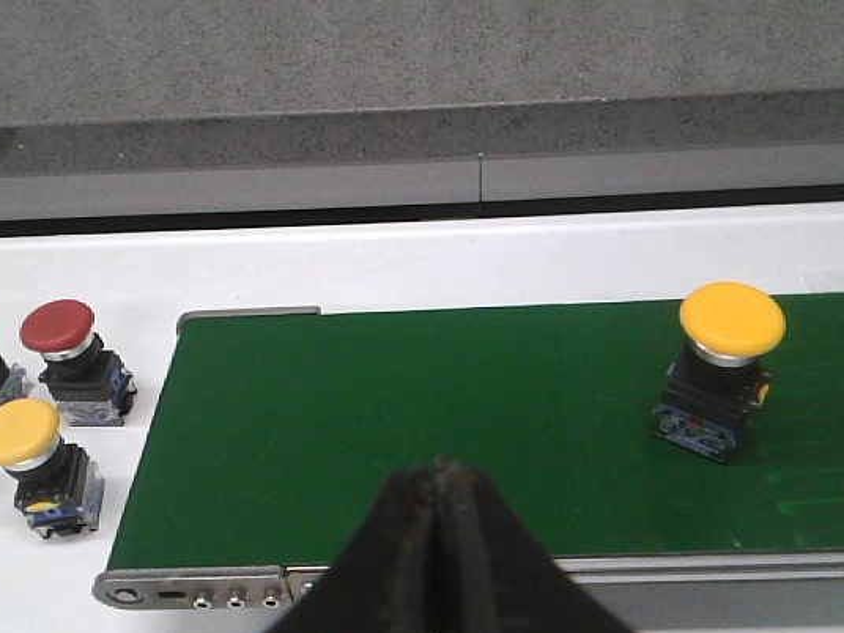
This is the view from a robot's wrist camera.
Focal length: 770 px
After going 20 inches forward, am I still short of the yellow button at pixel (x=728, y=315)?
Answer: No
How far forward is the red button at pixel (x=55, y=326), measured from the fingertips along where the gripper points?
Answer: Around 11.8 inches
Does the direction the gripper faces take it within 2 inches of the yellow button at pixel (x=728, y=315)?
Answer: No
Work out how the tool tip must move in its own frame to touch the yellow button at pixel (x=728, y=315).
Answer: Right 4.9 inches, down 1.1 inches, forward 7.9 inches
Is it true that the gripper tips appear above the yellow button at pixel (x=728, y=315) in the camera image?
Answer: No
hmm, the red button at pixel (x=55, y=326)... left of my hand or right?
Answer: Left
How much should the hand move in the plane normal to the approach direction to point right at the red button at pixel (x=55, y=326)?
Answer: Left 7.7 inches, down 2.5 inches
